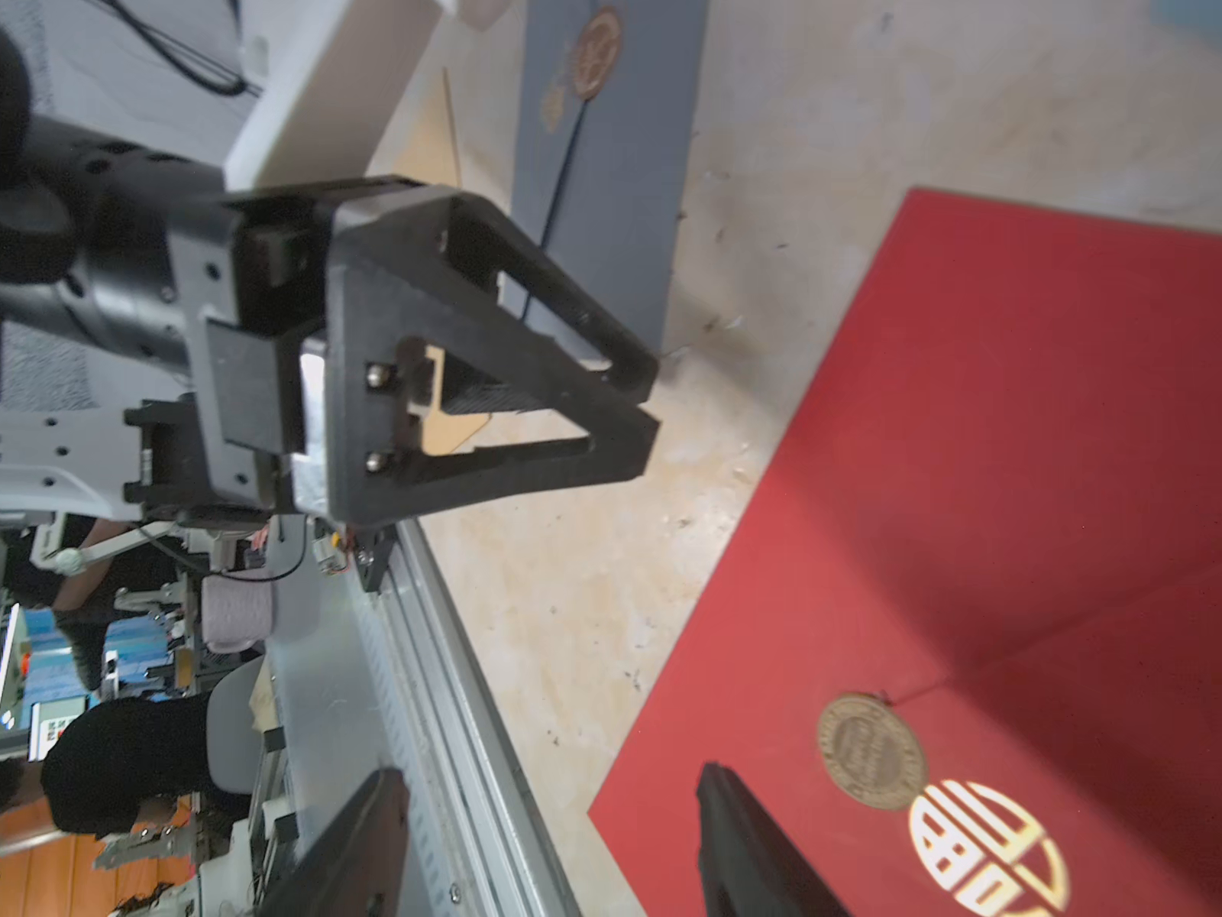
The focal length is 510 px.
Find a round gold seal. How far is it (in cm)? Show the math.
Pixel: (871, 753)
Endpoints: (839, 787), (901, 719)
Span in the image = sqrt((901 - 839)^2 + (787 - 719)^2) = 92 px
Physical span ≈ 2.3 cm
Distance from the camera = focal length * physical span / span in the image = 510 * 2.3 / 92 = 12.8 cm
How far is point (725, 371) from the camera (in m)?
0.155
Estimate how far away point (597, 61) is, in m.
0.198
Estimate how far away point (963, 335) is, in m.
0.109
